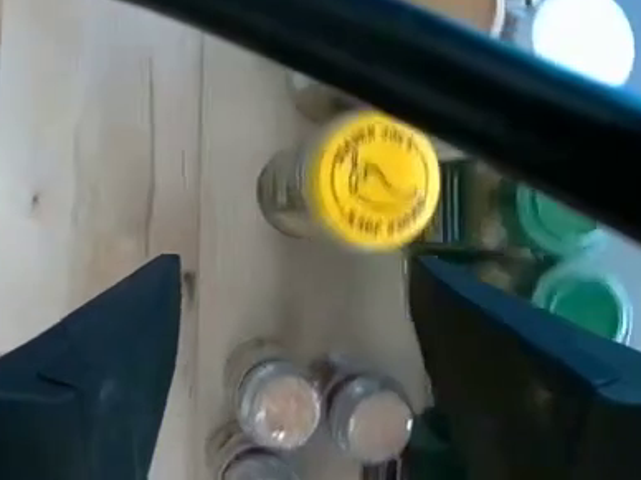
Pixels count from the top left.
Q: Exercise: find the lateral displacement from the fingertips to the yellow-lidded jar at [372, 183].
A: From here, 3.2 cm to the right.
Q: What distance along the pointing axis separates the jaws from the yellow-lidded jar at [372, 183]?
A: Roughly 8.0 cm.
